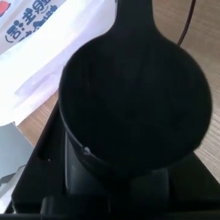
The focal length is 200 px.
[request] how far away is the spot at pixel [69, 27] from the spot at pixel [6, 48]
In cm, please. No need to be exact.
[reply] Approximately 14 centimeters.
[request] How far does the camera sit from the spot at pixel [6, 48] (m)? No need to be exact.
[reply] Its depth is about 0.33 meters.
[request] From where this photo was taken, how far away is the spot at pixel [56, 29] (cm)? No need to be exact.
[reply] The camera is 26 centimeters from the spot at pixel [56, 29].
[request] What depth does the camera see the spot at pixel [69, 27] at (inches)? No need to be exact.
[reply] I'd say 11 inches.
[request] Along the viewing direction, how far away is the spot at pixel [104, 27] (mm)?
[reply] It's roughly 294 millimeters from the lens.
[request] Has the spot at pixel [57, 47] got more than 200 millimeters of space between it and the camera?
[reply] Yep.
